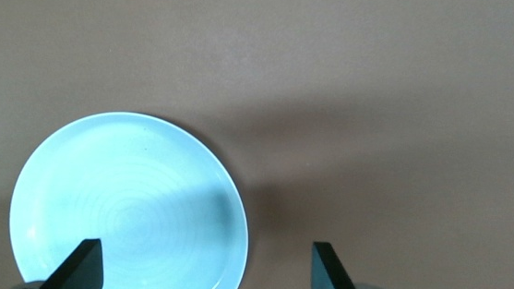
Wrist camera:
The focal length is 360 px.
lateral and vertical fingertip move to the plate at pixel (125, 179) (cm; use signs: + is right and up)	[-7.2, 0.0]
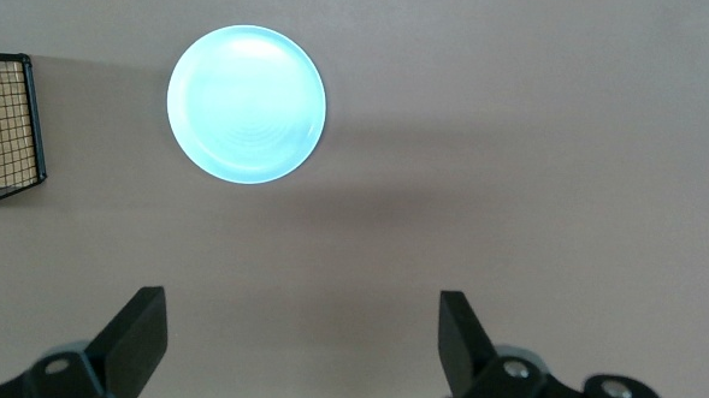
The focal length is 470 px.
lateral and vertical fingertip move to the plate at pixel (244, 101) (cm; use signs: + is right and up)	[-9.6, 5.1]
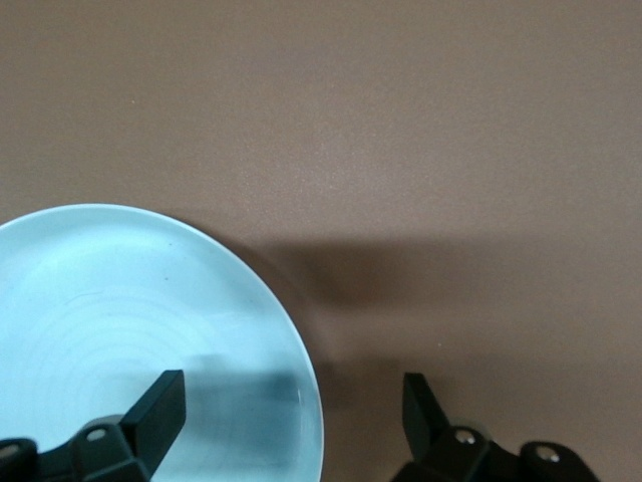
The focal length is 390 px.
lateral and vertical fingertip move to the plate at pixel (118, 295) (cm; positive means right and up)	[-7.9, 3.5]
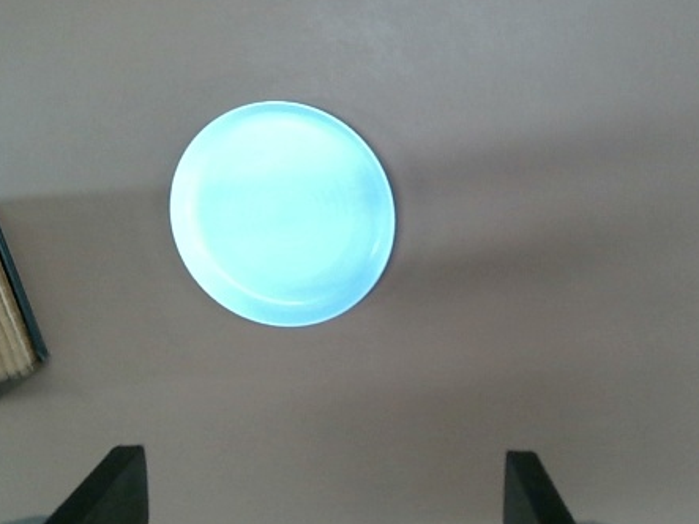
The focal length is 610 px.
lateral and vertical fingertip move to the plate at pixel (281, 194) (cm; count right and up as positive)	[-6.0, 6.0]
